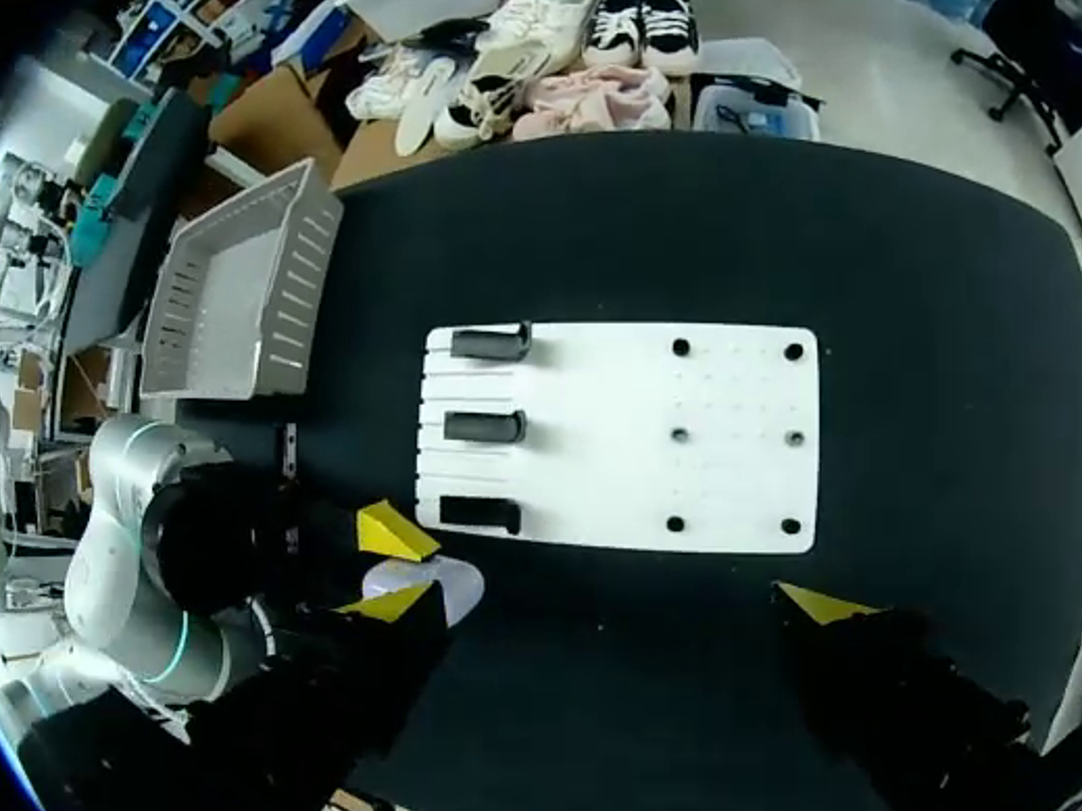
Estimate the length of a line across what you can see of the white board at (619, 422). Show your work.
Actual span ≈ 15.8 cm
Edge pixels: (616, 547), (622, 325)
Span in pixels = √((622 − 616)² + (547 − 325)²) = 222 px
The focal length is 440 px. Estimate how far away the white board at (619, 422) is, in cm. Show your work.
Depth = focal length × actual span / span in pixels = 440 × 15.8 / 222 = 31.3 cm
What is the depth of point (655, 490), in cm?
29.7
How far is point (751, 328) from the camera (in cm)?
29.5
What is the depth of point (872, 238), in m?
0.29
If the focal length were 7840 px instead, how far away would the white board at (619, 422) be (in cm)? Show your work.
Depth = focal length × actual span / span in pixels = 7840 × 15.8 / 222 = 558.0 cm
